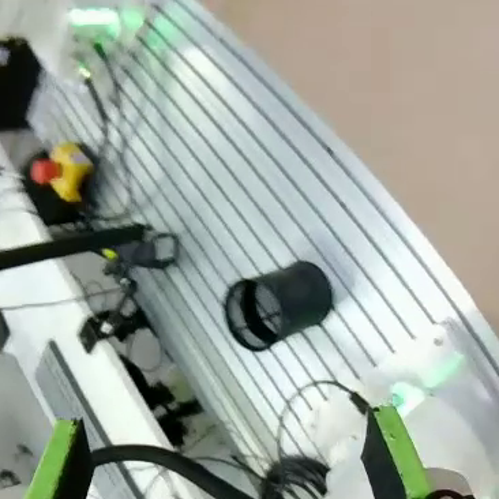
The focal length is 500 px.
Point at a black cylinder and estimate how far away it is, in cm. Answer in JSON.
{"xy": [278, 304], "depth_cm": 50.3}
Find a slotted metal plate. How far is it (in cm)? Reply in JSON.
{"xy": [306, 194], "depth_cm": 55.0}
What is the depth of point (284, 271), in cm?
53.9
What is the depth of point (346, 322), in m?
0.548
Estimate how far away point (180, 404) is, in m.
0.790
